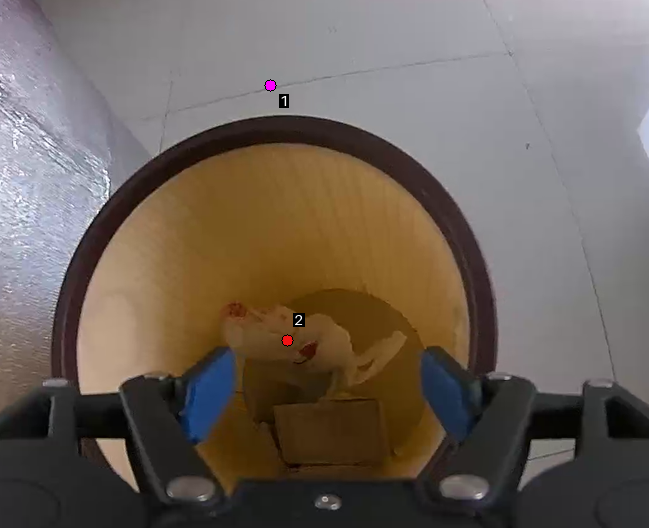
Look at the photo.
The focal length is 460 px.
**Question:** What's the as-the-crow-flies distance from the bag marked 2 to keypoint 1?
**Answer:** Going straight from the bag marked 2 to keypoint 1 covers 712 mm.

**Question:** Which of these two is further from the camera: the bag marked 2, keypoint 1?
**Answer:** Of the bag marked 2 and keypoint 1, the one with the larger depth is keypoint 1.

